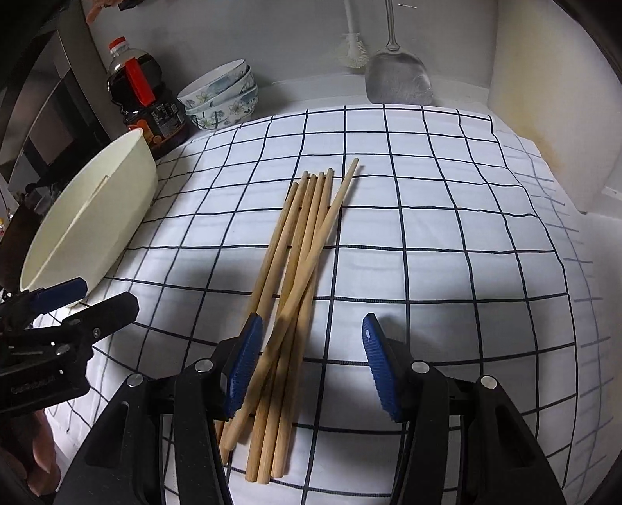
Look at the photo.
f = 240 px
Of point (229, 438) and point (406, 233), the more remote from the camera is point (406, 233).
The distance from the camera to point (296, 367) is 0.123 m.
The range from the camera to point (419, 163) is 0.206 m.
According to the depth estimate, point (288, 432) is 0.101 m from the camera.
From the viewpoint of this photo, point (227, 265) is 0.175 m away.
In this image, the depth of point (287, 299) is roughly 0.147 m.
